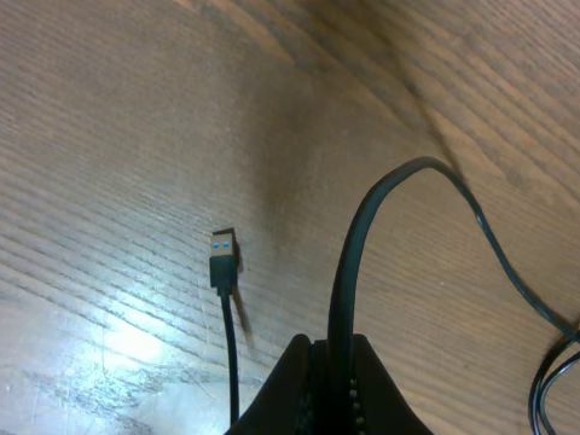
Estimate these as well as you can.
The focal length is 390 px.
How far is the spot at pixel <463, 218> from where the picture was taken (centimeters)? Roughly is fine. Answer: 25 cm
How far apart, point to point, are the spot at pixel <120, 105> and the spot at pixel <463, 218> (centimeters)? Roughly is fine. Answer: 22 cm
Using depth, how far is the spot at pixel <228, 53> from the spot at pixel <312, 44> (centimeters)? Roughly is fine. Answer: 5 cm
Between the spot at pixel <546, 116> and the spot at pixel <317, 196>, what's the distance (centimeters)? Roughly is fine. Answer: 18 cm
